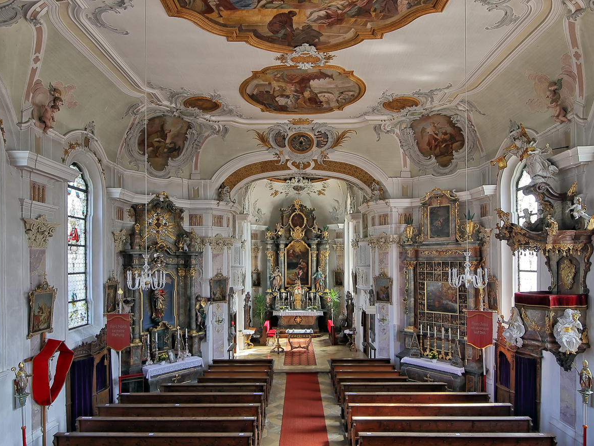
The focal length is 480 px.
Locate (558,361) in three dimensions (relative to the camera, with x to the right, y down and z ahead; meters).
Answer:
(5.17, 2.73, 9.47)

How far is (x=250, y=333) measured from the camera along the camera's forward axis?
24.4m

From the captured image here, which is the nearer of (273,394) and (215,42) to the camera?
(215,42)

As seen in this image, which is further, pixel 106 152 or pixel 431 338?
pixel 431 338

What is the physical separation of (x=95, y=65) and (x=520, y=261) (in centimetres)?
1214

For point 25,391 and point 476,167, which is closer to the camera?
point 25,391

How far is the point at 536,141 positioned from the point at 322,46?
5.43m

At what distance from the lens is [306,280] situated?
29286 mm

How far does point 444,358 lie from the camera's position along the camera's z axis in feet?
53.0

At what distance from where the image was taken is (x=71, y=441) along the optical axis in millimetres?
8903

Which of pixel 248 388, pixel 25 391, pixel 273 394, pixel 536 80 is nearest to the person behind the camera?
pixel 25 391

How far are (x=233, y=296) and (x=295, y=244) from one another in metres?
9.26

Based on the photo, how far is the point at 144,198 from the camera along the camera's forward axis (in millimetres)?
16039

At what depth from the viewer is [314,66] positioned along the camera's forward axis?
38.7ft

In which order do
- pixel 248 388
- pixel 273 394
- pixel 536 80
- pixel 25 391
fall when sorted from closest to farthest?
1. pixel 25 391
2. pixel 536 80
3. pixel 248 388
4. pixel 273 394

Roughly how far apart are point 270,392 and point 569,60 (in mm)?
12800

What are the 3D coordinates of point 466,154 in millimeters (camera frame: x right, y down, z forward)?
(5009, -2013, 13971)

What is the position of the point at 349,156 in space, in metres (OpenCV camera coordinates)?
(1.99, -2.50, 17.93)

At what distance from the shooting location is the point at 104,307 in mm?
13850

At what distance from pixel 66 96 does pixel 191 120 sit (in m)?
5.27

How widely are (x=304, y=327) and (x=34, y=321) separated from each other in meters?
18.0

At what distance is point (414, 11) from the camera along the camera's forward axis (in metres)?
9.02

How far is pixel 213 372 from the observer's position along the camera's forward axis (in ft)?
51.5
